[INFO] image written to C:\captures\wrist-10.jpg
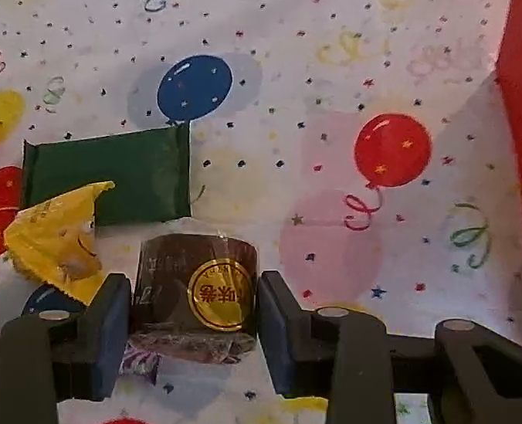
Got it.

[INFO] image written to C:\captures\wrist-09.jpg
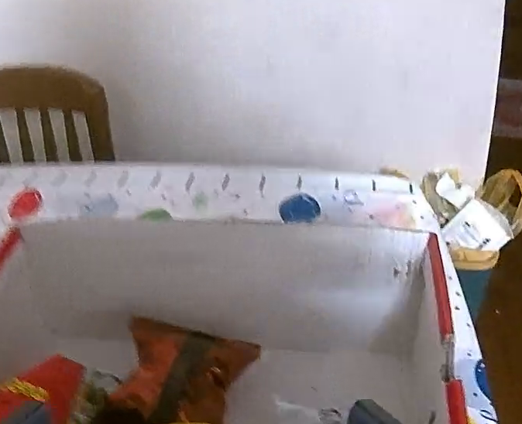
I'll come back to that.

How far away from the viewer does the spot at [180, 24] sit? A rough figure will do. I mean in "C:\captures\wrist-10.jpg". Its depth is about 316mm.
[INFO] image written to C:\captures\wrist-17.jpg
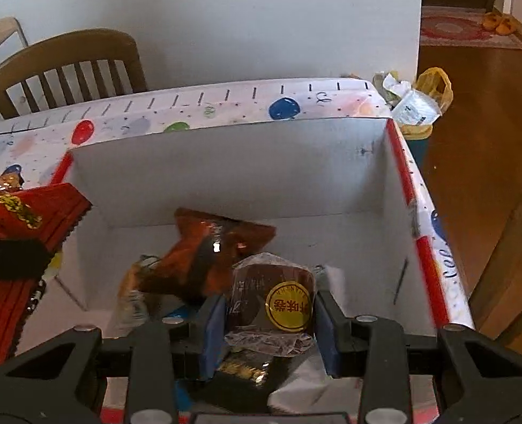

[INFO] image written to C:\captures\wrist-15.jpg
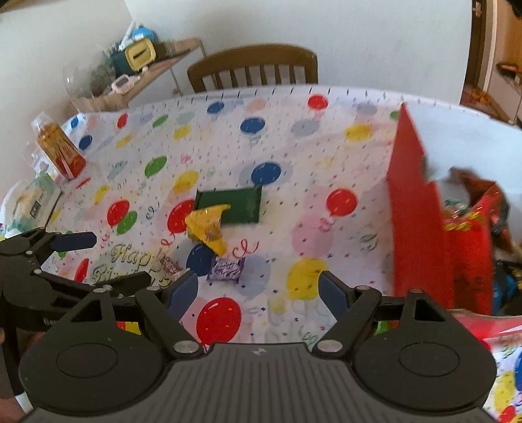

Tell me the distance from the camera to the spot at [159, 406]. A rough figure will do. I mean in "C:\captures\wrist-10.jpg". It's 211mm away.
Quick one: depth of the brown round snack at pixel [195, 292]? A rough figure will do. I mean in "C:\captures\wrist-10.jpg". Around 130mm.
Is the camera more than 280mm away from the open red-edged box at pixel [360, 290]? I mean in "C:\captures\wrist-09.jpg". yes
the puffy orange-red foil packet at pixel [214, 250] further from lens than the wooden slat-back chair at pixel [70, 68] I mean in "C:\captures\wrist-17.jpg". no
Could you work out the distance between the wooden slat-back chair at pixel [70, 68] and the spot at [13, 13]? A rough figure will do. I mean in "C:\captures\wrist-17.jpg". 486mm or so.
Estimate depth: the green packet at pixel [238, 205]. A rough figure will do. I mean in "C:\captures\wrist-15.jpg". 278mm, roughly.
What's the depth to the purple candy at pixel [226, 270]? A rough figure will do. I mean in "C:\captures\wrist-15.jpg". That's 233mm.
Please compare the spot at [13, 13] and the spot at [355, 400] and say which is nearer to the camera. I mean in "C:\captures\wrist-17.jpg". The spot at [355, 400] is nearer the lens.
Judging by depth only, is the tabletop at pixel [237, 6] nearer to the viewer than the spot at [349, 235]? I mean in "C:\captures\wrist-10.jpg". no
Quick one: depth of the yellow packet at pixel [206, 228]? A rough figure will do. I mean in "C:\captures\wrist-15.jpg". About 229mm from the camera.
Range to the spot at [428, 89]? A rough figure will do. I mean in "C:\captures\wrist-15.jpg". Its depth is about 816mm.
